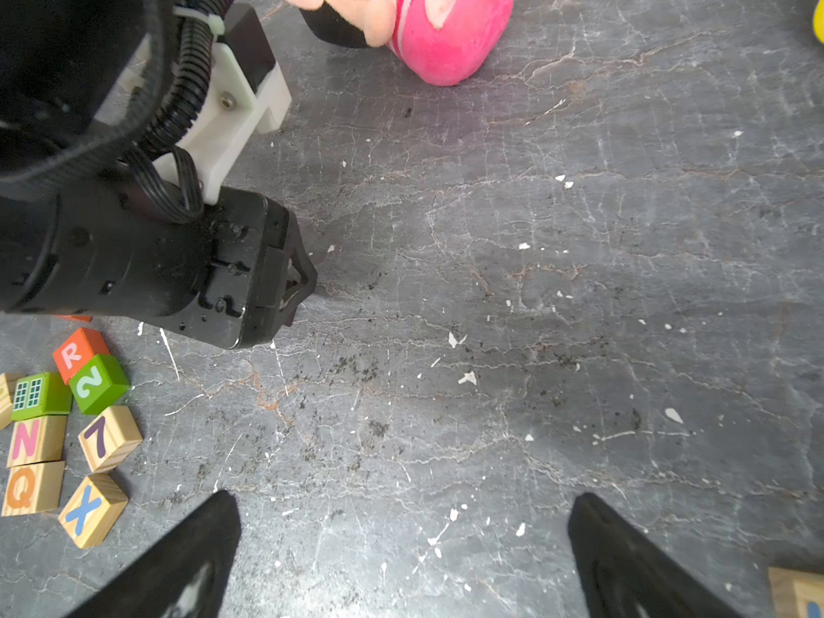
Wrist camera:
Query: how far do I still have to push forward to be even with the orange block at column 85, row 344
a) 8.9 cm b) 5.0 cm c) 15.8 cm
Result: c
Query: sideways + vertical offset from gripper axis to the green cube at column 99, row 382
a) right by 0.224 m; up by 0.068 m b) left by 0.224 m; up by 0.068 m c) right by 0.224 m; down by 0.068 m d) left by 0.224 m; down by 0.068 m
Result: d
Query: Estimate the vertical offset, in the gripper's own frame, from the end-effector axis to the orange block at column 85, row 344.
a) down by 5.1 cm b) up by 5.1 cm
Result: a
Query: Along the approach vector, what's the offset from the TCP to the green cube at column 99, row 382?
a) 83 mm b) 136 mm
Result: b
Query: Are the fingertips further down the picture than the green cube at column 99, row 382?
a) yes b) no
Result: a
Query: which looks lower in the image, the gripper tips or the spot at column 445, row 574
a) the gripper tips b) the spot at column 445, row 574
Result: b
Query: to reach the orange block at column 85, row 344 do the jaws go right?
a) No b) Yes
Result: a
